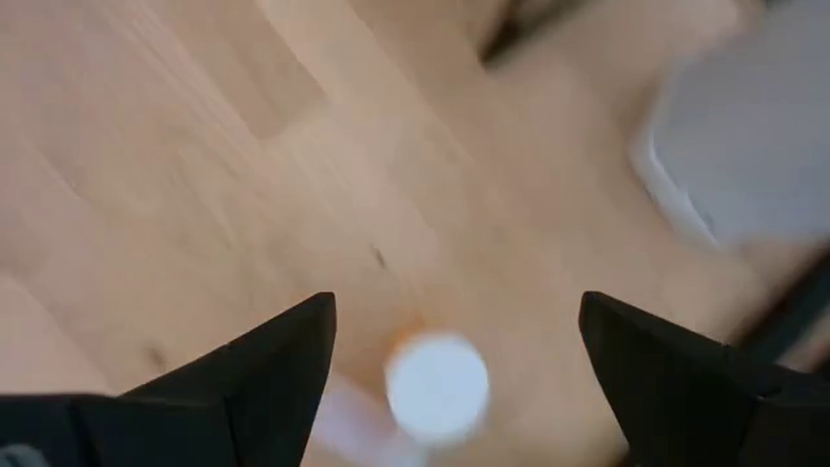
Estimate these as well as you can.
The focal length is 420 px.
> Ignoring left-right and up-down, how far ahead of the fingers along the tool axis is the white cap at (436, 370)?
0.050 meters
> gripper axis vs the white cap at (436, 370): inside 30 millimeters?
no
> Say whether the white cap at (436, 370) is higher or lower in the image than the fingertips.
lower
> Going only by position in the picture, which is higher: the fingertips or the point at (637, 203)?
the point at (637, 203)
